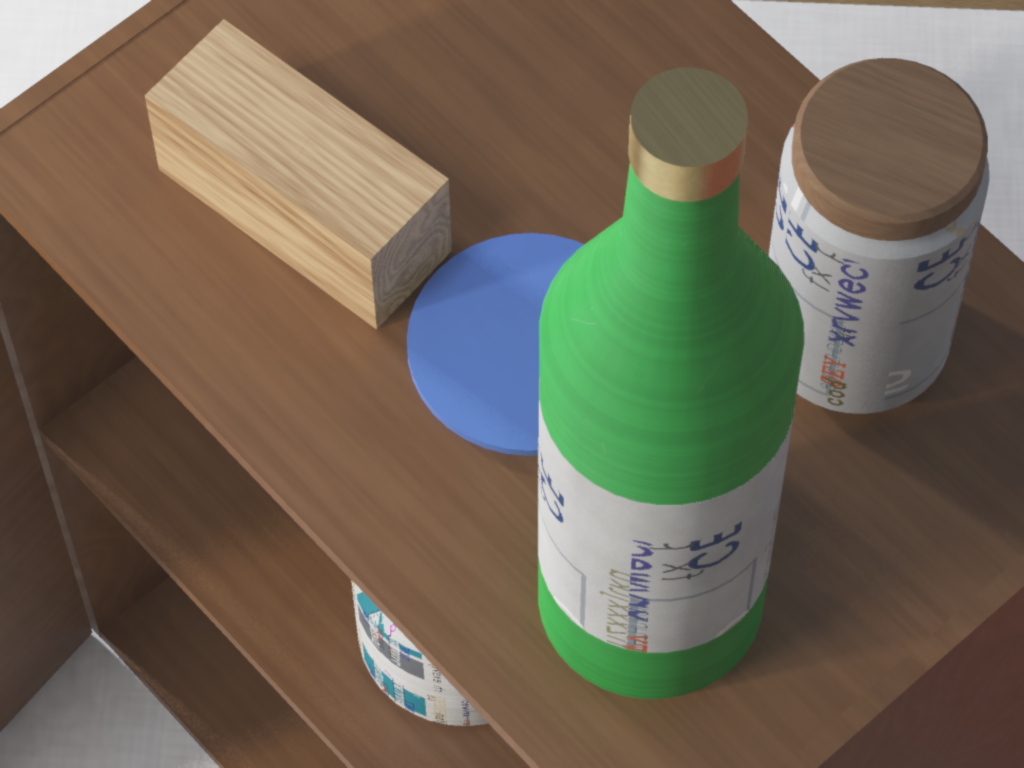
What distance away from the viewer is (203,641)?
155.6cm

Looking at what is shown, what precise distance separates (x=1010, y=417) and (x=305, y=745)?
511 millimetres

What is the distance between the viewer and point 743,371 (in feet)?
2.968

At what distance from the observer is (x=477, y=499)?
111.4 centimetres

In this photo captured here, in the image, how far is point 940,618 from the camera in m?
1.093

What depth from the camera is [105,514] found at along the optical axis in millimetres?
1472

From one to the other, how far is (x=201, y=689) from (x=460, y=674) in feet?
1.577

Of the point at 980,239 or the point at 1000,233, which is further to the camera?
the point at 1000,233

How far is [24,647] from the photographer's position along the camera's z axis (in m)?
1.505

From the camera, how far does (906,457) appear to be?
3.676 ft

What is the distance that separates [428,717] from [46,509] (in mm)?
232

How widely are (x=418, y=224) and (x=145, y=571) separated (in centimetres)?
47.5

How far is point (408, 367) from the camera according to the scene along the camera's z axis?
44.79 inches

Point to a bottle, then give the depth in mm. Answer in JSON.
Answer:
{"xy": [665, 410], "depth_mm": 906}

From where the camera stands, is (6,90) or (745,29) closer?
(745,29)

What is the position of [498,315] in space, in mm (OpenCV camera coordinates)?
(-5, -24, 1142)

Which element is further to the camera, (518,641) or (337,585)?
(337,585)

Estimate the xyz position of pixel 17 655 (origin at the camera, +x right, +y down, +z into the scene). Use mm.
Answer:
(-228, 125, 1503)
